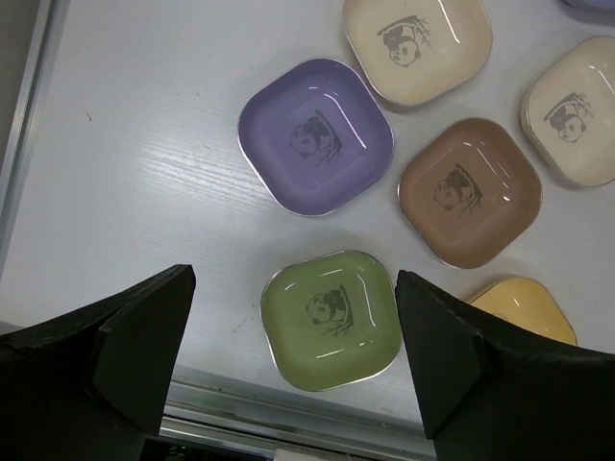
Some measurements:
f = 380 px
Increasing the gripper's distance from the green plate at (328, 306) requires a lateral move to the left.
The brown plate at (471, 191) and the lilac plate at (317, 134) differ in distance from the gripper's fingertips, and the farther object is the brown plate.
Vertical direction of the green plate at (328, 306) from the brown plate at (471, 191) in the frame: down
